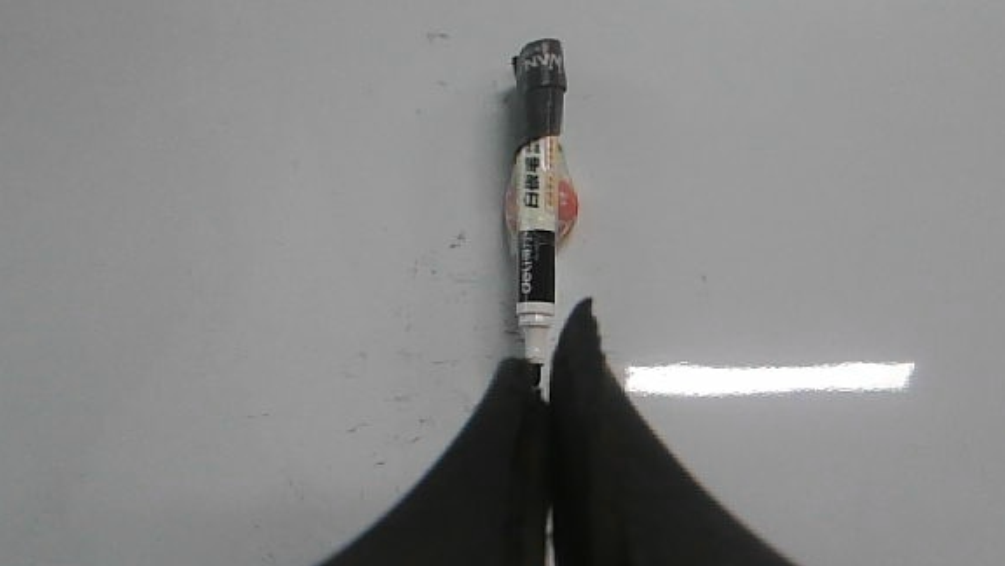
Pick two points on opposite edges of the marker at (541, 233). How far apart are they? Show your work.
Actual size ≈ 12.9 cm
Opposite edges: (541, 41), (541, 369)
Size in pixels = 369 − 41 = 328 px
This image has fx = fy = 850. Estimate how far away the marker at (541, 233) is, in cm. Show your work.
Depth = focal length × actual size ÷ size in pixels = 850 × 12.9 ÷ 328 = 33.4 cm
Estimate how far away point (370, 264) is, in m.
0.347
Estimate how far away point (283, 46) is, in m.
0.370
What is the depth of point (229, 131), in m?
0.361
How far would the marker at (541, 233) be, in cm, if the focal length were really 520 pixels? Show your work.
Depth = focal length × actual size ÷ size in pixels = 520 × 12.9 ÷ 328 = 20.5 cm
